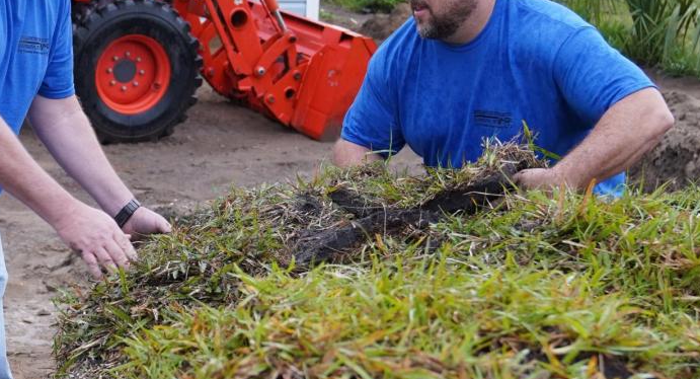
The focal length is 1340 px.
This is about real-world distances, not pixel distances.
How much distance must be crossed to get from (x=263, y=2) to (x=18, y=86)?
21.2ft

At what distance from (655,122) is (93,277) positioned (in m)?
1.65

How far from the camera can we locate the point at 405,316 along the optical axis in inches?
88.4

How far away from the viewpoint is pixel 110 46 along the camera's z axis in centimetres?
960

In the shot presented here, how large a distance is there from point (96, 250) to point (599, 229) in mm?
1122

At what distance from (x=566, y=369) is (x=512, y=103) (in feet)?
6.83

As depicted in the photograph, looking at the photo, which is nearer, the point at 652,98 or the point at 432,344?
the point at 432,344

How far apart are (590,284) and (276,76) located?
7.47 metres

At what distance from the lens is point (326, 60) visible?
9686 millimetres

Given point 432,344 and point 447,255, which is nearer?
point 432,344

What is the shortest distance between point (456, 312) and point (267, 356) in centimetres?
34

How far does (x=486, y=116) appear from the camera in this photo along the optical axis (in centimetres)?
412

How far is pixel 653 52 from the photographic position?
13171 mm

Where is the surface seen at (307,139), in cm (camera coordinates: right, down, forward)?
(-34, -40, 1067)

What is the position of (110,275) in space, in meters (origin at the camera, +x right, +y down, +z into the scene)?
(-0.55, 0.19, 3.02)

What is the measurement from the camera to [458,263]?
2.67 m

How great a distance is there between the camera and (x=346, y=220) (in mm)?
2963

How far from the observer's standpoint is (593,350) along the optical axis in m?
2.17

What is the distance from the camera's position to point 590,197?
2.89 meters

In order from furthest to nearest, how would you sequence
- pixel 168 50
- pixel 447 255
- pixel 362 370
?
pixel 168 50
pixel 447 255
pixel 362 370

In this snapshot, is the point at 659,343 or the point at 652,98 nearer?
the point at 659,343

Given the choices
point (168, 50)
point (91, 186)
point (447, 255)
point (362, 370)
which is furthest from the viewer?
point (168, 50)

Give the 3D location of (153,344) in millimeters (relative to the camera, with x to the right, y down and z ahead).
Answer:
(-368, 289, 2478)
